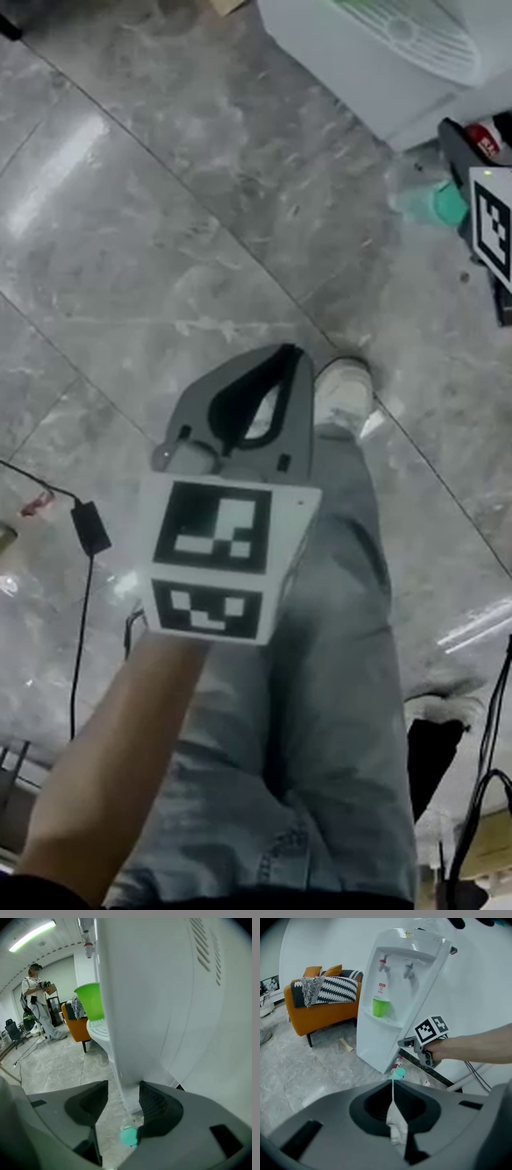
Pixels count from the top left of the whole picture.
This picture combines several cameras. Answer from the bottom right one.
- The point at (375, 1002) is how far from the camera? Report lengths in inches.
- about 10.5 in
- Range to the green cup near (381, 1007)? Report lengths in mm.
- about 281 mm
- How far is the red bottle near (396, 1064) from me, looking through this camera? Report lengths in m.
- about 0.651 m
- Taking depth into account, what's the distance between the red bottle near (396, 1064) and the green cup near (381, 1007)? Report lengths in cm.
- about 51.2 cm
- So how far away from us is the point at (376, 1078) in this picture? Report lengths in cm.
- about 56.8 cm
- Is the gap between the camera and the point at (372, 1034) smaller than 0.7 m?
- yes
